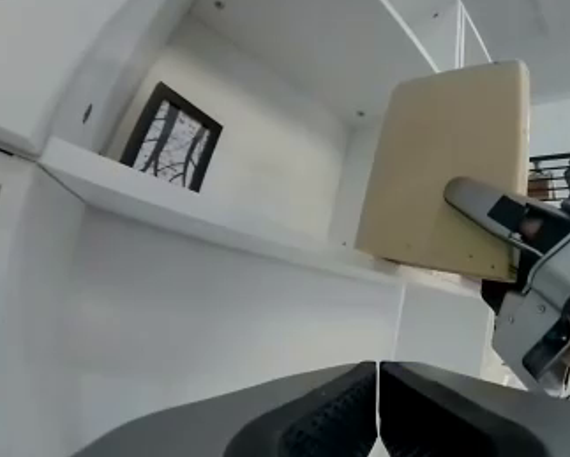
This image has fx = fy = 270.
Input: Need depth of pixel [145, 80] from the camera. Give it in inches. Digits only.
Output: 14.1
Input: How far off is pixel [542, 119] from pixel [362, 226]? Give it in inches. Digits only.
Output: 203.5
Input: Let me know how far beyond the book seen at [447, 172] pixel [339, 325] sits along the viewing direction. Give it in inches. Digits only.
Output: 12.9
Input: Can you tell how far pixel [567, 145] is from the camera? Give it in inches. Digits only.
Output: 99.2
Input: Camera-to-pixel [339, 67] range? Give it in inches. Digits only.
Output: 15.8
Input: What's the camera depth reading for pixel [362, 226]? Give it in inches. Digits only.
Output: 10.7
